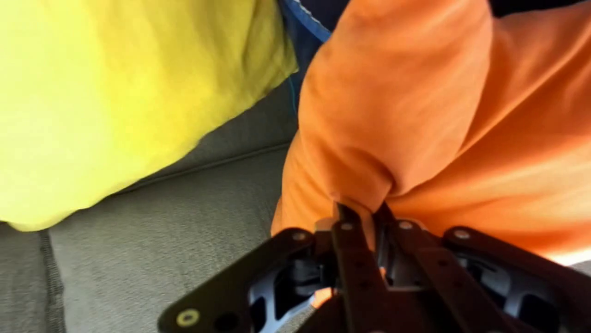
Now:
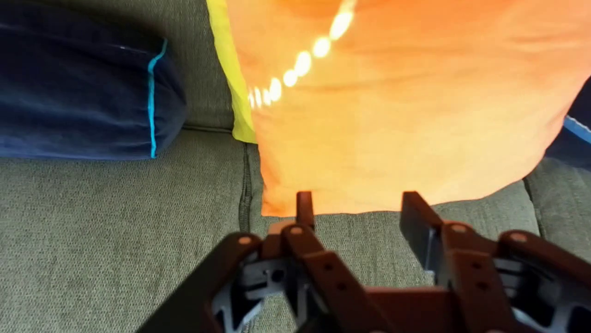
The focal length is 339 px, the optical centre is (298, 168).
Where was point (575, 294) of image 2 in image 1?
on the gripper
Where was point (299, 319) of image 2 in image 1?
on the gripper
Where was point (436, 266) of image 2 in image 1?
on the gripper
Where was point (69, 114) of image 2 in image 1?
out of view
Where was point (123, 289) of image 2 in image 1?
out of view
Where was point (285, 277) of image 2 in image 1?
on the gripper
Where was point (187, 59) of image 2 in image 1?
out of view
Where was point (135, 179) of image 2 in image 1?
out of view
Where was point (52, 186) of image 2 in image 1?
out of view
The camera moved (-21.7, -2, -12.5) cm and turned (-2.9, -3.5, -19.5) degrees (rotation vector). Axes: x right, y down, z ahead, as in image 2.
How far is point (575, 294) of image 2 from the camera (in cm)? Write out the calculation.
In image 1: it moves with the camera, so can't triangulate
Estimated depth ≈ 9.6 cm
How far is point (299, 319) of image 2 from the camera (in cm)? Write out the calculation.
In image 1: it moves with the camera, so can't triangulate
Estimated depth ≈ 10.7 cm
